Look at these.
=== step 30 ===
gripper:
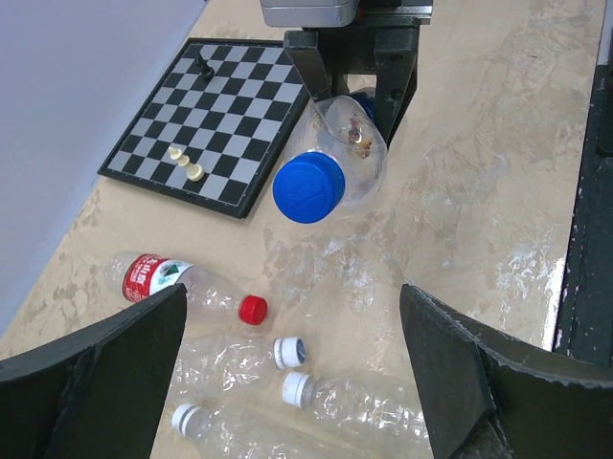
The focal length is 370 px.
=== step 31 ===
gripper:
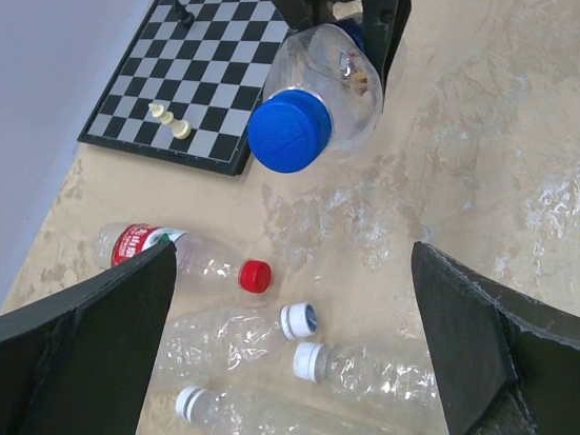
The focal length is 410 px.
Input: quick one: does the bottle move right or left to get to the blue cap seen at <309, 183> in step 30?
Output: Right
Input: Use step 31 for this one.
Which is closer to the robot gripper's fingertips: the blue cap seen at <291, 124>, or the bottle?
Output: The blue cap
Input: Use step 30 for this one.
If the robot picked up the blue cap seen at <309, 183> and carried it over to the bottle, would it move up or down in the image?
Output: Down
